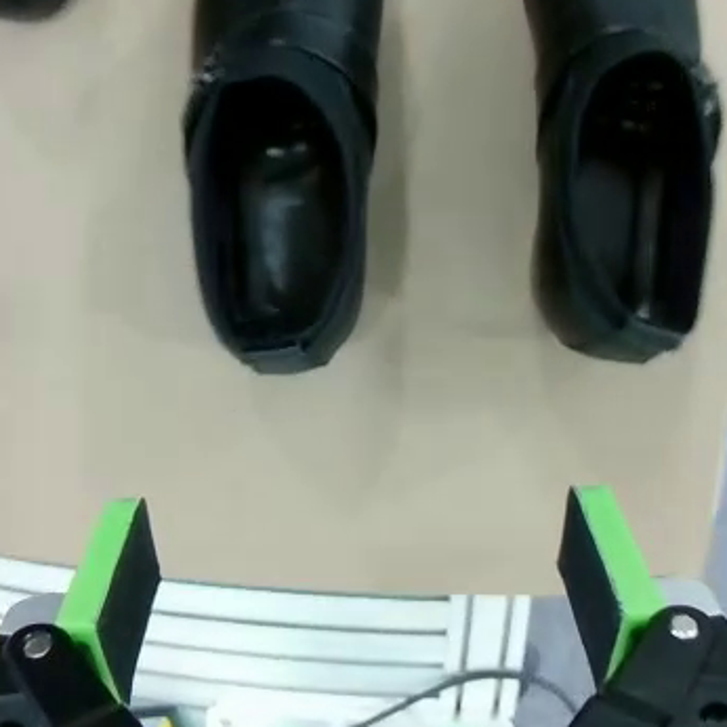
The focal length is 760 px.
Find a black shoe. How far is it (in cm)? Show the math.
Pixel: (278, 127)
Edge pixels: (196, 85), (374, 95)
Size in pixels = sqrt((374 - 196)^2 + (95 - 85)^2) = 178 px
Physical size ≈ 6.9 cm
Depth = focal length * physical size / size in pixels = 760 * 6.9 / 178 = 29.5 cm
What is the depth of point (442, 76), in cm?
35.8
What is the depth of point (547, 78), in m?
0.30
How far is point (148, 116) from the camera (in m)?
0.37
